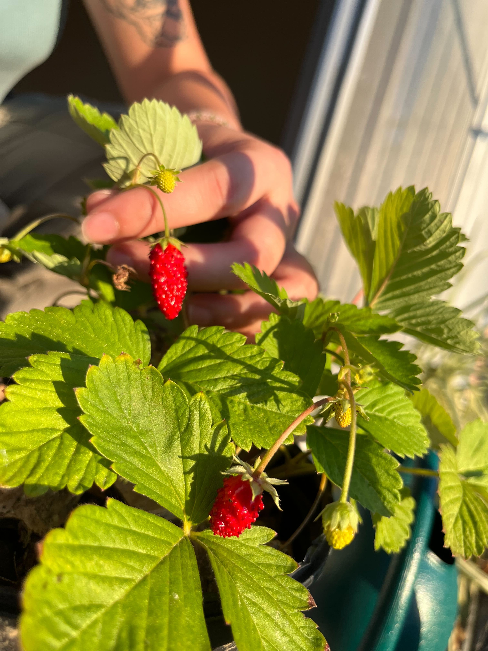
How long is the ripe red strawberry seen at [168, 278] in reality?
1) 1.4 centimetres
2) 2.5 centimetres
2) 2.5 centimetres
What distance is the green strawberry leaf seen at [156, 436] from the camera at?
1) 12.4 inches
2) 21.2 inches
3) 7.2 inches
3) 7.2 inches
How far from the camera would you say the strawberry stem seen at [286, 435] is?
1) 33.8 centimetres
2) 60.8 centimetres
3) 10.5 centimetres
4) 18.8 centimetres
4) 18.8 centimetres
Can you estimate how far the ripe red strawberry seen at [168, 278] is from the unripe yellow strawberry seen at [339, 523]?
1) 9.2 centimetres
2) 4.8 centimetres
1) 9.2 centimetres
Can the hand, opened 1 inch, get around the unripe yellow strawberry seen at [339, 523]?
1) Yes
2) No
1) Yes
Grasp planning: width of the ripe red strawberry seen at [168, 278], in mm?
12 millimetres
